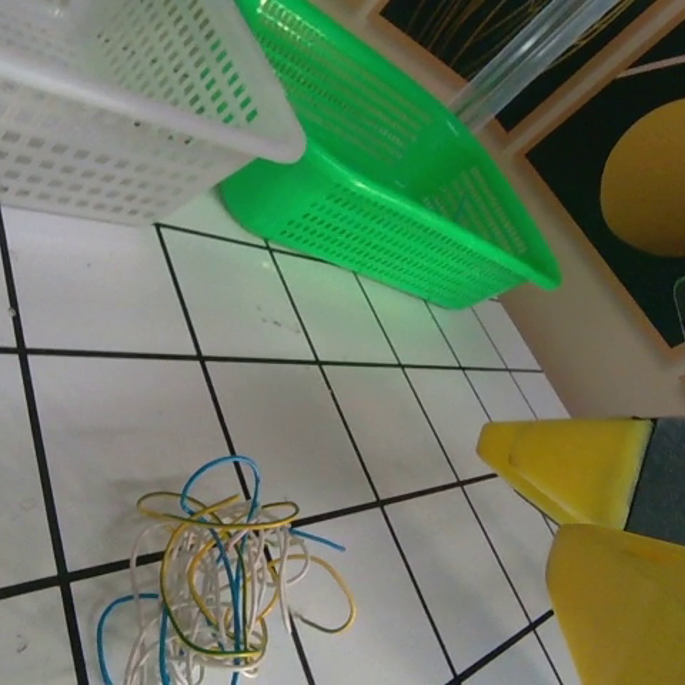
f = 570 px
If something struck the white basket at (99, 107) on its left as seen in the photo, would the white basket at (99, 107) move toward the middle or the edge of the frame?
the middle
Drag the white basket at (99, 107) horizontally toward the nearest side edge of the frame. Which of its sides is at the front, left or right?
left
